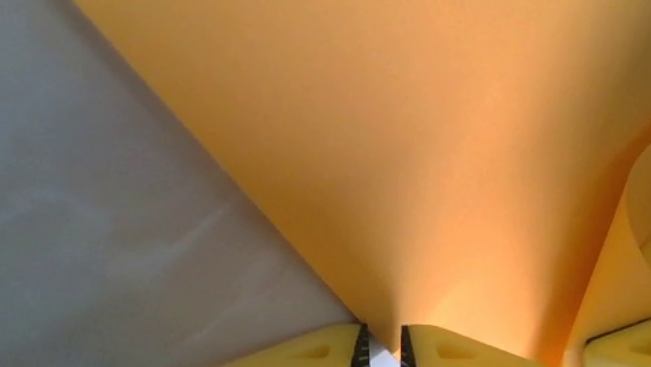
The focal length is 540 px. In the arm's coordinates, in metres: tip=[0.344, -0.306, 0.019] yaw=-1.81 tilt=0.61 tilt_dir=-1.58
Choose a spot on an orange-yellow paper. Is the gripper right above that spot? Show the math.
Orange-yellow paper: pixel (421, 25)
Where the gripper would land: (377, 341)
Offset right in the picture ~ 0.007 m
Offset up in the picture ~ 0.054 m
Picture right, in the arm's axes = (cos(yaw), sin(yaw)) = (cos(-1.81), sin(-1.81)) = (-0.237, -0.972)
Picture up, in the arm's axes = (-sin(yaw), cos(yaw)) = (0.972, -0.237)
Move = offset right * picture right + offset up * picture up = 0.007 * (-0.237, -0.972) + 0.054 * (0.972, -0.237) = (0.051, -0.020) m
New position = tip + move = (0.344, -0.306) + (0.051, -0.020) = (0.395, -0.326) m
Length of the move = sqrt(0.051**2 + (-0.020)**2) = 0.055 m
Lined up (within 0.02 m)? 0.055 >= 0.02, so no
